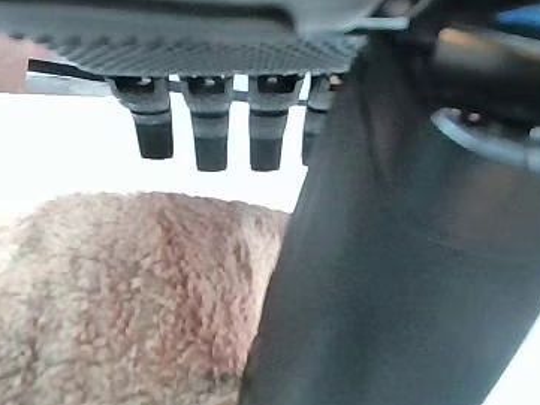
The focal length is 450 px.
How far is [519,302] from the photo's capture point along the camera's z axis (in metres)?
0.057

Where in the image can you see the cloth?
[74, 314]

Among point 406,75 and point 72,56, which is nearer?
point 406,75

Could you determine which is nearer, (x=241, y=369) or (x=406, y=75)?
(x=406, y=75)

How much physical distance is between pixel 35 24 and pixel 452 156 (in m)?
0.055

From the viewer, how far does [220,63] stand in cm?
7.8

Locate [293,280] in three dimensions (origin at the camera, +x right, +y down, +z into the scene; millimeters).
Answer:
(4, 13, 74)

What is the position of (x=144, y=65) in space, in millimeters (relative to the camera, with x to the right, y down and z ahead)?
(-22, -25, 80)

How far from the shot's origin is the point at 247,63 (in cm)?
7.8

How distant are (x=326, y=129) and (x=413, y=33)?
0.017 m

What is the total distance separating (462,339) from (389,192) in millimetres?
23

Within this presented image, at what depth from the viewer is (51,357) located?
10.7 cm

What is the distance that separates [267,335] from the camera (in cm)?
8.4

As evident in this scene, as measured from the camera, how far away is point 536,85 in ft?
0.163

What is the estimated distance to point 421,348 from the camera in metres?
0.065

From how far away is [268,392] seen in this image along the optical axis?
8.5 cm

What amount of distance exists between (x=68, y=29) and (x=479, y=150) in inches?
2.12

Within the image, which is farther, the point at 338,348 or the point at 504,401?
the point at 504,401
